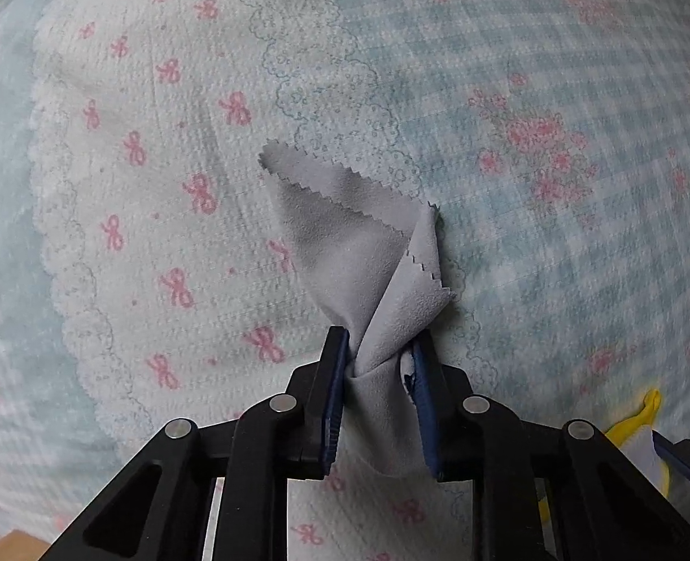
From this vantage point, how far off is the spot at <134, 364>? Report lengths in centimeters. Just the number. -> 12.7
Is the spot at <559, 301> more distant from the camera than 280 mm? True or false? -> false
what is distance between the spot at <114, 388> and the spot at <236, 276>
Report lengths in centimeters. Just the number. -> 8.4
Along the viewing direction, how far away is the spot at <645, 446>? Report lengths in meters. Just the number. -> 0.110
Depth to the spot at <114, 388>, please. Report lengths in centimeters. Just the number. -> 12.8
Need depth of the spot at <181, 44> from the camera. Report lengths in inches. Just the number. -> 4.6
